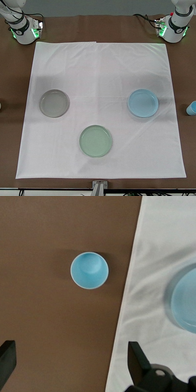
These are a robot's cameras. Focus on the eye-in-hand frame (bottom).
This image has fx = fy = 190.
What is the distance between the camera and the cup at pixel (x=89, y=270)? About 0.463 m.
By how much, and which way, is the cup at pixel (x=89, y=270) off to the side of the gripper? I'd say 0.023 m right.
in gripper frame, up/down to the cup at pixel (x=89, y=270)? Target offset 0.059 m up.
